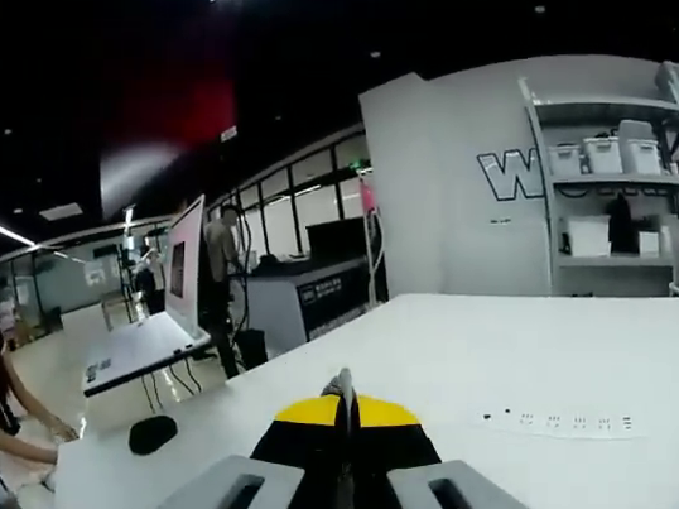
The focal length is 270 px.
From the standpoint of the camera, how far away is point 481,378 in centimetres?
36.7

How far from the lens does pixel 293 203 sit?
14.087 ft

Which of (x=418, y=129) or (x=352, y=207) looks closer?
(x=418, y=129)

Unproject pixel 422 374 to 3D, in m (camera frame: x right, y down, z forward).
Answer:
(0.149, 0.213, 0.426)

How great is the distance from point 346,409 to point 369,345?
52.2 centimetres

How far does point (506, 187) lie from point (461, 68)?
1313 mm

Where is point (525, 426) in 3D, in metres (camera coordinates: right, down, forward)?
(0.242, 0.215, 0.225)

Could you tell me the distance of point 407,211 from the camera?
250.0cm

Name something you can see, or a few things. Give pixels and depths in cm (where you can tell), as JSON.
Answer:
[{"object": "monitor", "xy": [183, 268], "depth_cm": 46.4}, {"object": "white table", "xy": [465, 349], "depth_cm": 48.3}, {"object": "white power strip", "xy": [566, 423]}]

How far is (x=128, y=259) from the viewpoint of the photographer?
372.8cm

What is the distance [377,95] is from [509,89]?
1.378 m

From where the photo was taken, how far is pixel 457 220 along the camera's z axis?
2.295 meters

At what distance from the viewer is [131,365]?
30.3 centimetres

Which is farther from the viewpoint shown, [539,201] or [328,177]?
[328,177]

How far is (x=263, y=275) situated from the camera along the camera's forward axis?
7.497 ft

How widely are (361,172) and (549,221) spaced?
2304 mm

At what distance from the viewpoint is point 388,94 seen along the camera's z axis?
2415 millimetres

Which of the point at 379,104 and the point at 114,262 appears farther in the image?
the point at 114,262
